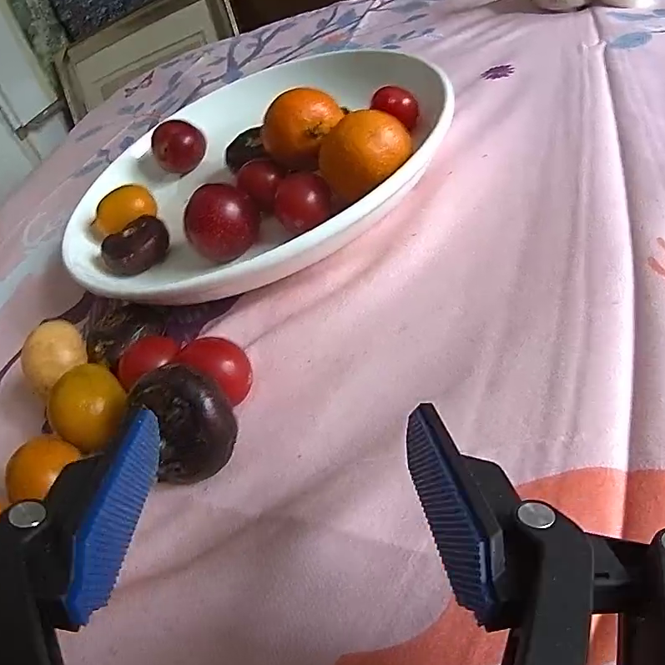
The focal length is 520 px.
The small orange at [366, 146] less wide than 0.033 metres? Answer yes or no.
no
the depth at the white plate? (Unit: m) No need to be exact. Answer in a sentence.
The distance from the camera to the white plate is 0.35 metres.
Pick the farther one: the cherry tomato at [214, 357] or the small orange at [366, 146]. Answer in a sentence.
From the camera's viewpoint, the farther of the cherry tomato at [214, 357] and the small orange at [366, 146] is the small orange.
